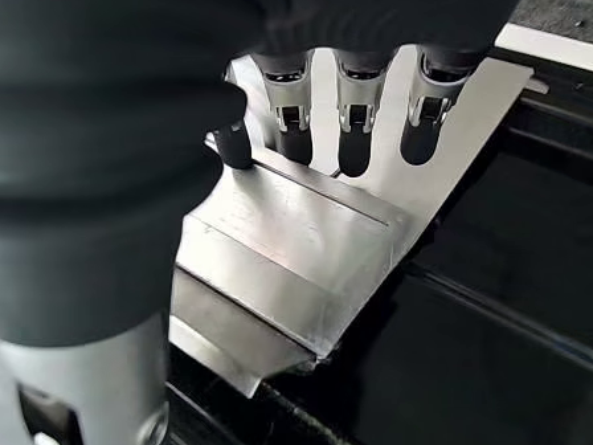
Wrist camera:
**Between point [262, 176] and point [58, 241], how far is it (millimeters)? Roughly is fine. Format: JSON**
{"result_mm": 126}

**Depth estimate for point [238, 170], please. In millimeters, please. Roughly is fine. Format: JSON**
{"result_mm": 178}

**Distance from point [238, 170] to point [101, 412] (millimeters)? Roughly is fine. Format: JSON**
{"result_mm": 118}

